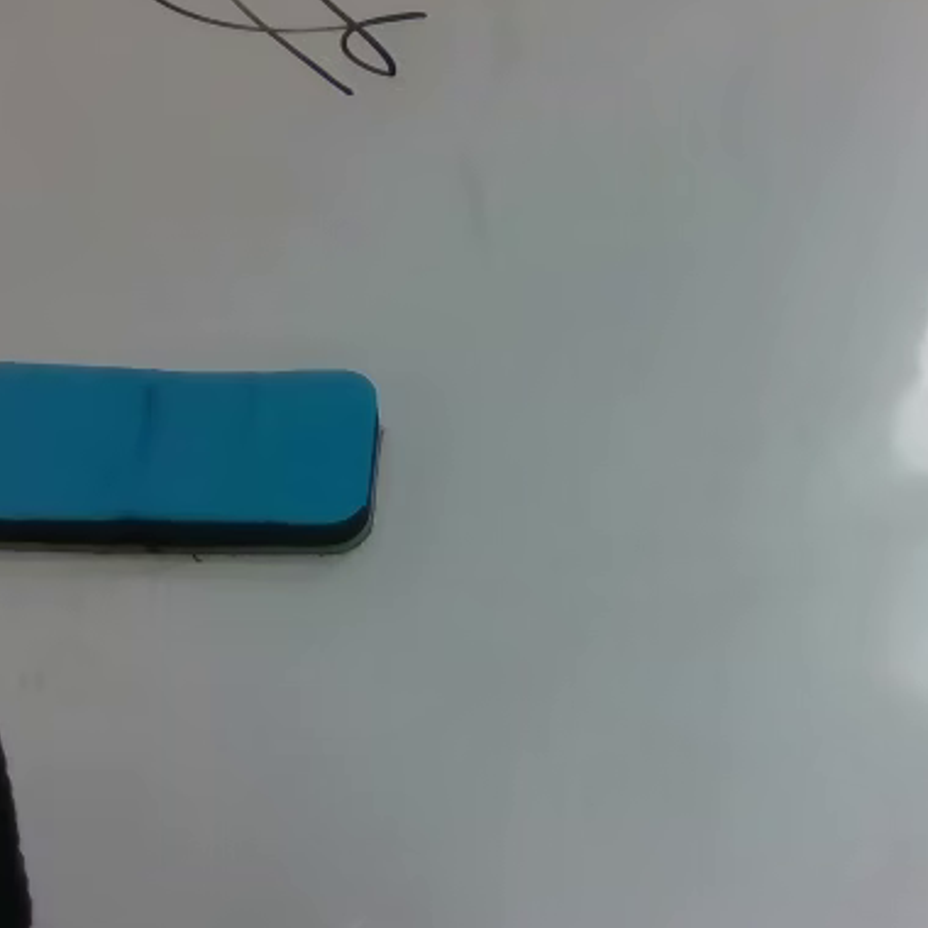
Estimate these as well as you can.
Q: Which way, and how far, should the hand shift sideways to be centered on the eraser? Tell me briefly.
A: 11.6 cm to the left.
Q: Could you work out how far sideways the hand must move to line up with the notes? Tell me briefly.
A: Close to 11.2 cm to the left.
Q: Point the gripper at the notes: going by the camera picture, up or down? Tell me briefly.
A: The answer is up.
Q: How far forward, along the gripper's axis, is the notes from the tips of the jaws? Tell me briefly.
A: Estimated 43.2 cm.
